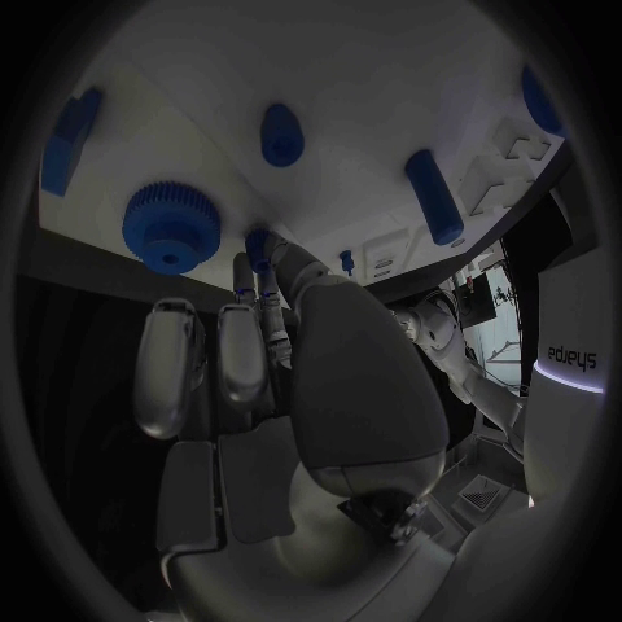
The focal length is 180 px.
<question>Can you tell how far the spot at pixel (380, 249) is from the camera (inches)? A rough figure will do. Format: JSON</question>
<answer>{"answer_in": 7}</answer>
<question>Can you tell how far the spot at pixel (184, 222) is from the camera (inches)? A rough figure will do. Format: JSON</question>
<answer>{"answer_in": 3}</answer>
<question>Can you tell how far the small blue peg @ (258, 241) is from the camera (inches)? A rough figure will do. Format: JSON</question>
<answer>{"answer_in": 5}</answer>
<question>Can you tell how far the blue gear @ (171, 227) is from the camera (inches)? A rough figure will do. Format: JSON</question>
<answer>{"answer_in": 3}</answer>
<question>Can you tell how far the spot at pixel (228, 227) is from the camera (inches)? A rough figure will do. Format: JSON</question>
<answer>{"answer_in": 4}</answer>
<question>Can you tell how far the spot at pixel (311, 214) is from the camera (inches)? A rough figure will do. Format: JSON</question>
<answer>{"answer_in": 4}</answer>
